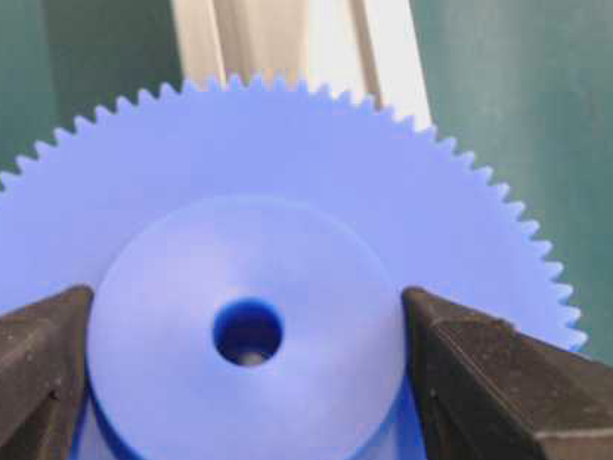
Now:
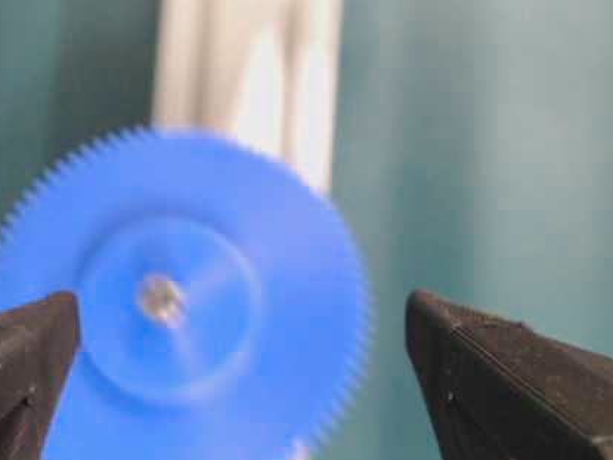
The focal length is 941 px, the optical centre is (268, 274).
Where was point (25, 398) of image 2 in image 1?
on the gripper
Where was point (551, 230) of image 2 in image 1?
out of view
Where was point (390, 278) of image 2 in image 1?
[595, 179]
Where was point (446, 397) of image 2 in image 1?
on the gripper
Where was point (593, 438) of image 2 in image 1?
on the gripper
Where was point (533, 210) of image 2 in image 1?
out of view
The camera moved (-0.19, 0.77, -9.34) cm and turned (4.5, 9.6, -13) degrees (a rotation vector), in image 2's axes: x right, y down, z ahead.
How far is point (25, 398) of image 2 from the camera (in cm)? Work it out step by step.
Match in image 1: it moves with the camera, so can't triangulate
Estimated depth ~ 14.0 cm
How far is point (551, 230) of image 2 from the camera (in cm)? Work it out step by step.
Match in image 1: out of view, so can't triangulate
Estimated depth ~ 32.5 cm
